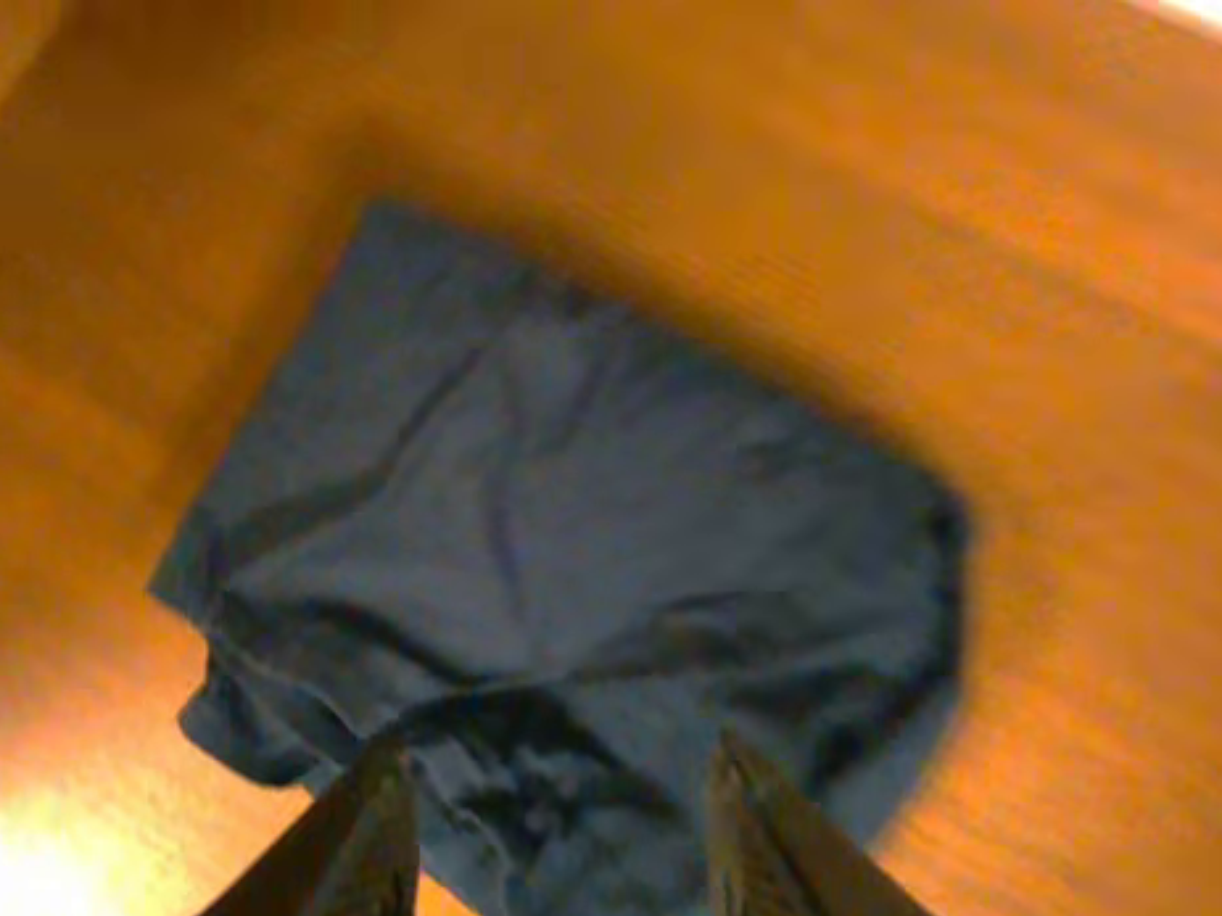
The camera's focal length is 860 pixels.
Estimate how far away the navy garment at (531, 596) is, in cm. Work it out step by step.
Physical size ≈ 28.2 cm
Edge pixels: (238, 426), (895, 808)
Apparent size = √((895 - 238)² + (808 - 426)²) = 760 px
Depth = focal length × physical size / apparent size = 860 × 28.2 / 760 = 31.9 cm
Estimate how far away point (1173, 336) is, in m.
0.375
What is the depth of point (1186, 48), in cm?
39.9
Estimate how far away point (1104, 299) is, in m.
0.380
